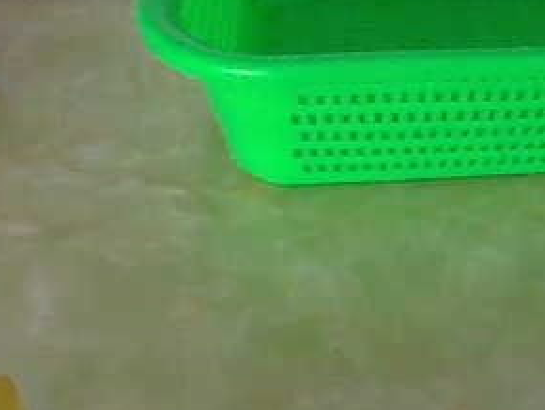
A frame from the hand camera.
In this photo, of the spot at pixel <339, 207> and the spot at pixel <362, 92>, the one closer to the camera is the spot at pixel <362, 92>.
The distance of the spot at pixel <488, 175> from the spot at pixel <104, 158> is about 0.20 meters.
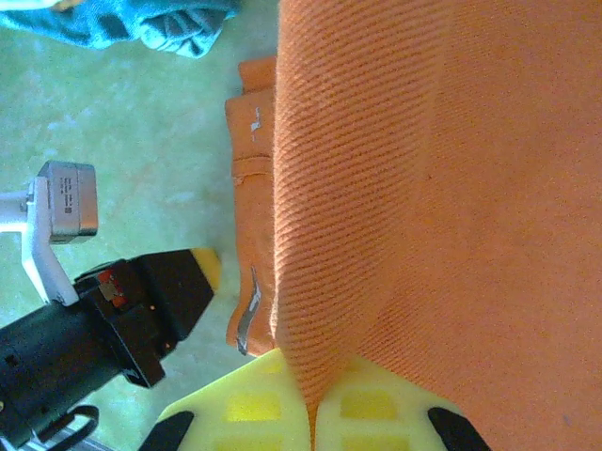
In this photo, of the spot at pixel <209, 41> and the spot at pixel <83, 328>, the one closer to the camera is the spot at pixel <83, 328>.
The distance of the spot at pixel <239, 127> from the spot at pixel <84, 229> is about 0.11 meters.
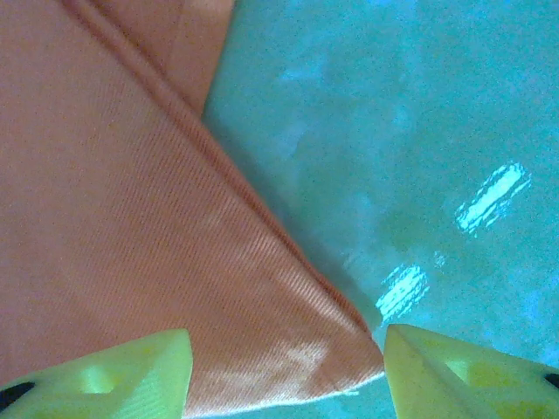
In this photo, of the spot at pixel <443, 233> and the spot at pixel <106, 378>, the one closer to the camera is the spot at pixel <106, 378>.
The distance of the spot at pixel <374, 281> from the spot at pixel <543, 355> is about 0.06 meters.
